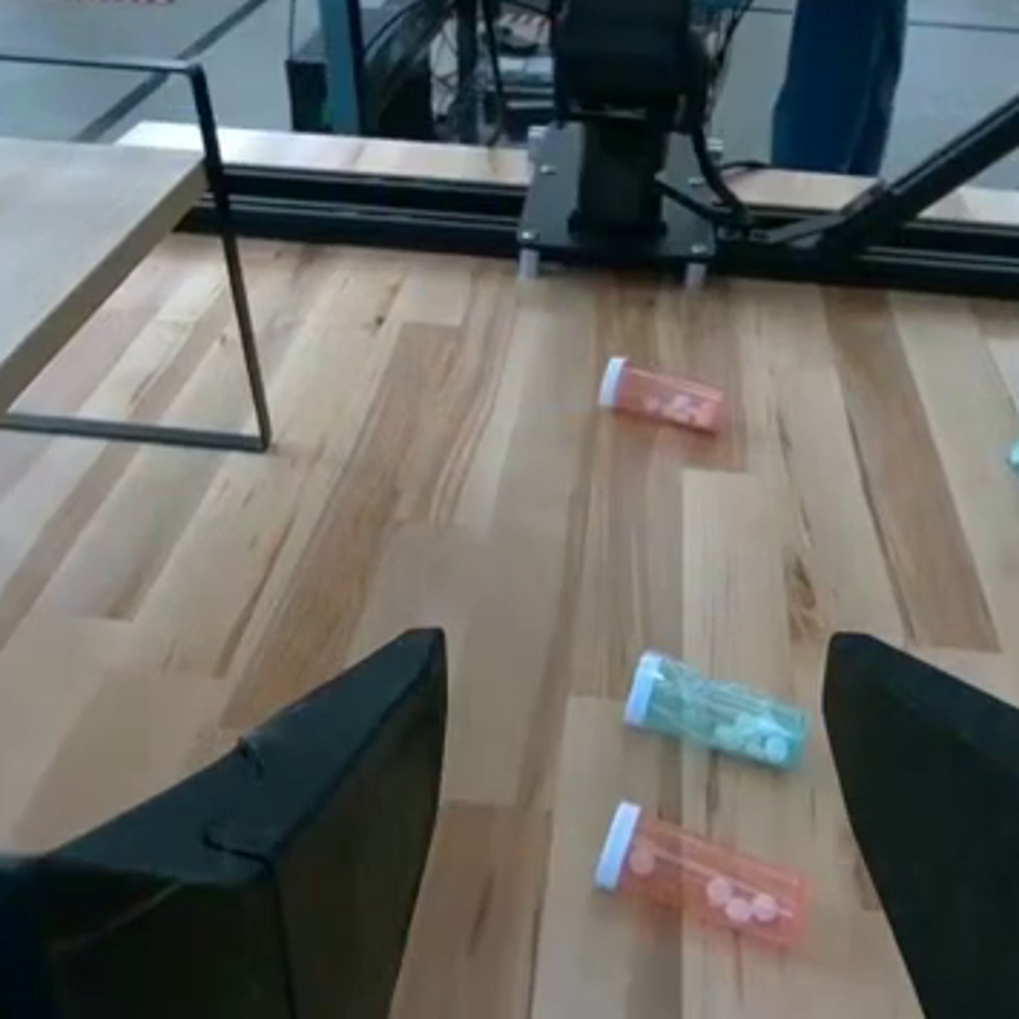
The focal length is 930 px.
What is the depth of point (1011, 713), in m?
0.084
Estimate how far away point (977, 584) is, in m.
0.404
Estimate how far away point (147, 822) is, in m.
0.062
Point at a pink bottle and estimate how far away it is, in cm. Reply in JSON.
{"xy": [661, 865], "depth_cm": 30.2}
